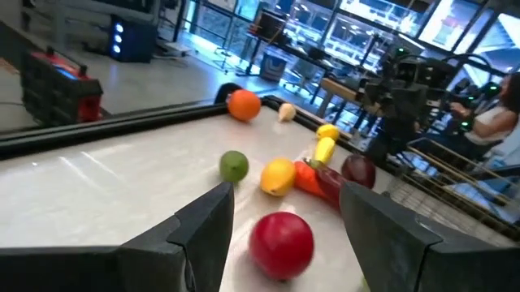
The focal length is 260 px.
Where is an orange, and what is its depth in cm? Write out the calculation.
Location: (244, 104)
Opposite edges: (229, 98), (257, 112)
Apparent size = √((257 - 229)² + (112 - 98)²) = 31 px
Real size ≈ 7.3 cm
Depth = focal length · real size / apparent size = 260 · 7.3 / 31 = 61.2 cm
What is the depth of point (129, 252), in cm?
3.9
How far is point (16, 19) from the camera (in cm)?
271.5
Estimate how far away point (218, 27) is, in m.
4.512
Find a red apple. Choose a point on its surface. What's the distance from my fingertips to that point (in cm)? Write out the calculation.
Where the fingertips would meet: pixel (287, 194), depth ≈ 11.0 cm
Red apple: pixel (280, 238), depth ≈ 26.0 cm
Forward = object depth - fingertip depth = 26.0 - 11.0 = 15.0 cm
Right of the fingertips ≈ 0.8 cm
Down from the fingertips ≈ 7.0 cm
Distance = √(forward² + right² + down²) = √(15.0² + 0.8² + 7.0²) = 16.6 cm
